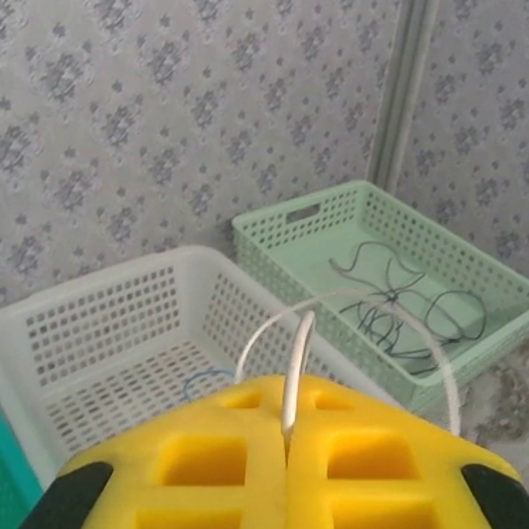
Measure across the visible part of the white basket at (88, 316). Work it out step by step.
Real span ≈ 26.5 cm
Edges: (3, 409), (237, 267)
Span in pixels = √((237 − 3)² + (409 − 267)²) = 274 px
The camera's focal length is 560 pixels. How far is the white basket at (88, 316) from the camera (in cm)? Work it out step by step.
Distance = focal length × real span / span in pixels = 560 × 26.5 / 274 = 54.2 cm
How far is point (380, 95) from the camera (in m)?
0.917
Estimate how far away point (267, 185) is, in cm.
82.8
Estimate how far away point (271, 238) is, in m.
0.783
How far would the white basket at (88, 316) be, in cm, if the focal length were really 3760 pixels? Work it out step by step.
Distance = focal length × real span / span in pixels = 3760 × 26.5 / 274 = 363.6 cm
